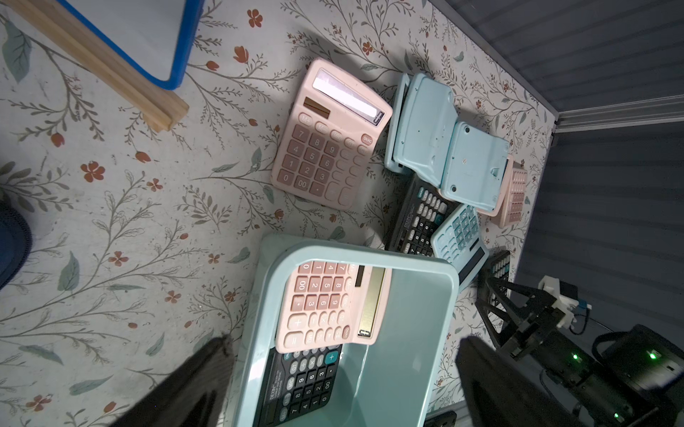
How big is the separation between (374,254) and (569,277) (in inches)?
26.99

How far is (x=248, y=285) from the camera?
0.985ft

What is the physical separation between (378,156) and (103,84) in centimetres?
30.8

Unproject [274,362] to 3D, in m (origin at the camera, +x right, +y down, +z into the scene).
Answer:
(-0.082, 0.173, 0.297)

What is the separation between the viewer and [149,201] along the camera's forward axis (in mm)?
240

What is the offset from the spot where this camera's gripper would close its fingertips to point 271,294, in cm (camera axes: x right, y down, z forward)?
(-4.7, 0.1, 6.8)

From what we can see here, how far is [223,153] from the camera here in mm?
264

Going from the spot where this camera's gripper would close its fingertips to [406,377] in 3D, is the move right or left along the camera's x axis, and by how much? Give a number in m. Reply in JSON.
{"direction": "right", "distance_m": 0.081}

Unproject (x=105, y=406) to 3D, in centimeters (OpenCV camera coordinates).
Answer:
(-24.5, 18.9, 24.9)

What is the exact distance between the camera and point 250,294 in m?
0.303

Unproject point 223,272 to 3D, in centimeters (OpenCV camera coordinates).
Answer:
(-13.9, 6.6, 28.3)

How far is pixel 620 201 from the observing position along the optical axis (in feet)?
1.801

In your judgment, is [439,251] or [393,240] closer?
[393,240]

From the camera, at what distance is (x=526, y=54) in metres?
0.474

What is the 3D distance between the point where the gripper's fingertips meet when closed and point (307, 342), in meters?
0.224

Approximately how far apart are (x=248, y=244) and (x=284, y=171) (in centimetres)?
9.5

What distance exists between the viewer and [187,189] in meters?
0.254

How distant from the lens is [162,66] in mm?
154

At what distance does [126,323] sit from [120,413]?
9.6 centimetres

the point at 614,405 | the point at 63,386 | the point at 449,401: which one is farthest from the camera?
the point at 449,401

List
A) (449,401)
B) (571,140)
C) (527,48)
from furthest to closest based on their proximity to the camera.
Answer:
(571,140) > (449,401) > (527,48)

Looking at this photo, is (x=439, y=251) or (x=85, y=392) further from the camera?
(x=439, y=251)

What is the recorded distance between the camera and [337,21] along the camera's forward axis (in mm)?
301

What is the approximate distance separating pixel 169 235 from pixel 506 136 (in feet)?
2.029

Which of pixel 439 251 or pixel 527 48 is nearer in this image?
pixel 439 251

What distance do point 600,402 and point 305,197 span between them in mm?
442

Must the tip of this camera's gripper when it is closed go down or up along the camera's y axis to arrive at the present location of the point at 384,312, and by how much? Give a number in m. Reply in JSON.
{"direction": "down", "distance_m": 0.081}
